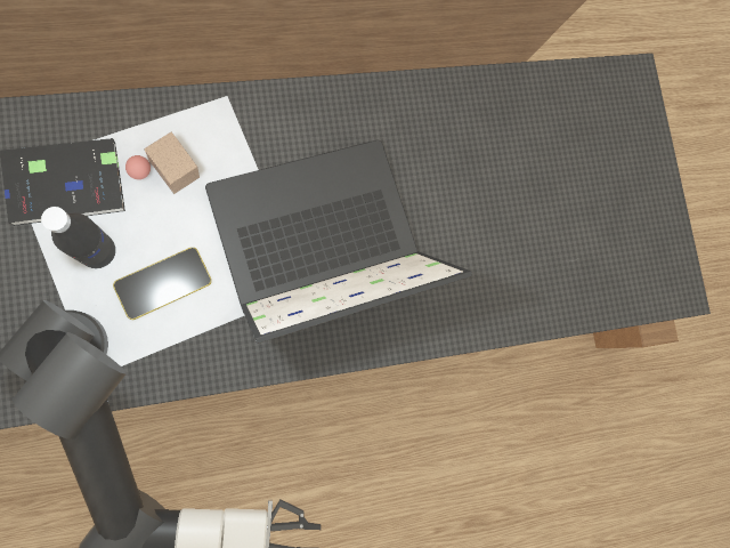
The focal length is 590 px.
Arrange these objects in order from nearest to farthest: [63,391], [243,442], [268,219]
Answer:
[63,391]
[268,219]
[243,442]

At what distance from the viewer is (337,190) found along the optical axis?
3.375 feet

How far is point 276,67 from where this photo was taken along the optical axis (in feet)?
4.854

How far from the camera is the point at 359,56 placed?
4.913 feet

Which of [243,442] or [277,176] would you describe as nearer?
[277,176]

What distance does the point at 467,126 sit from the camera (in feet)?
3.659

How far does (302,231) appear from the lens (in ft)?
3.296

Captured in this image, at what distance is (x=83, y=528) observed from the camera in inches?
64.16

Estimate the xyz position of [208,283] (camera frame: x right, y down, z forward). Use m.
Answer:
(-0.260, 0.016, 0.963)

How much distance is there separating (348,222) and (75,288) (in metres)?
0.462

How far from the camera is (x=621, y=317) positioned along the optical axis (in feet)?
3.708

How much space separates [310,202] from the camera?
101.5cm

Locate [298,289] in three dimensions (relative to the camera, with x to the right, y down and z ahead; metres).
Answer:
(-0.112, 0.025, 0.977)

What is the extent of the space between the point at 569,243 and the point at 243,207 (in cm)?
60.9

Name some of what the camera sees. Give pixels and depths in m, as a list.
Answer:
- ball [137,167]: 0.933 m
- laptop [319,240]: 1.010 m
- box [172,162]: 0.924 m
- phone [162,283]: 0.947 m

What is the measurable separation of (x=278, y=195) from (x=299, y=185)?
0.041m

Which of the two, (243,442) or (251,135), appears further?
(243,442)

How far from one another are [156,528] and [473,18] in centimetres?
125.8
